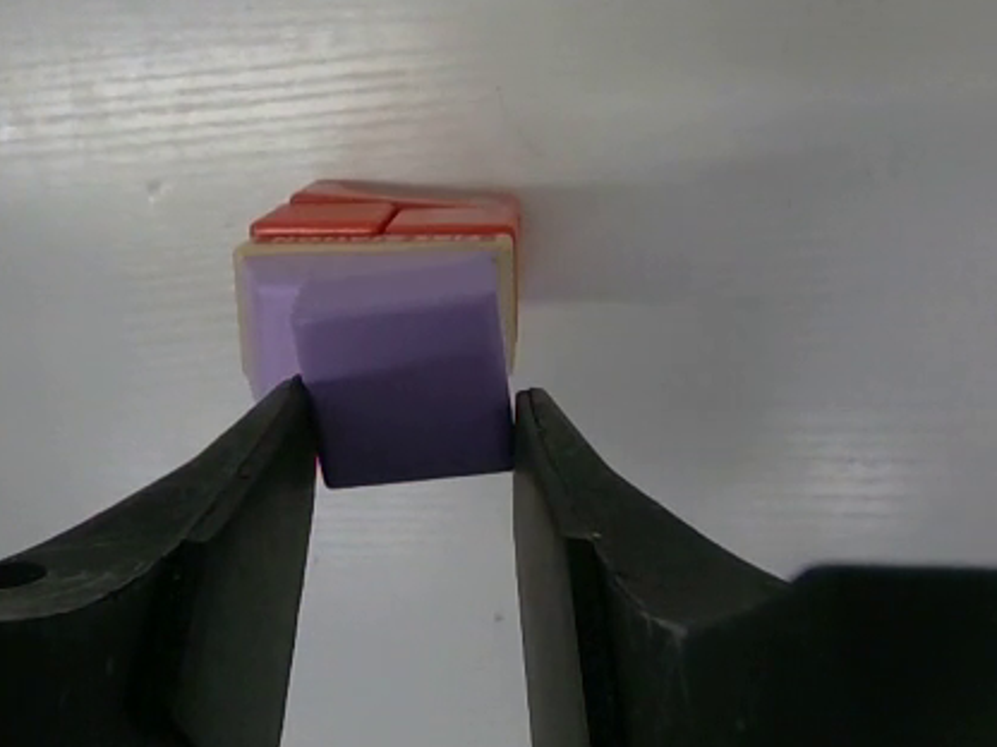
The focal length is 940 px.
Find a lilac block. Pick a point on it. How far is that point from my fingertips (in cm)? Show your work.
Where the fingertips would meet: at (413, 408), depth ≈ 14.9 cm
Lilac block: at (399, 348), depth ≈ 13.7 cm
Forward = object depth - fingertip depth = 13.7 - 14.9 = -1.2 cm
Right of the fingertips ≈ -0.2 cm
Down from the fingertips ≈ -1.0 cm
Total distance = sqrt(forward^2 + right^2 + down^2) = sqrt((-1.2)^2 + (-0.2)^2 + (-1.0)^2) = 1.6 cm
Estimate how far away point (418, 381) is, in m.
0.139
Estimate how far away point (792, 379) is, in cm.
27.1
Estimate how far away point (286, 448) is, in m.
0.122
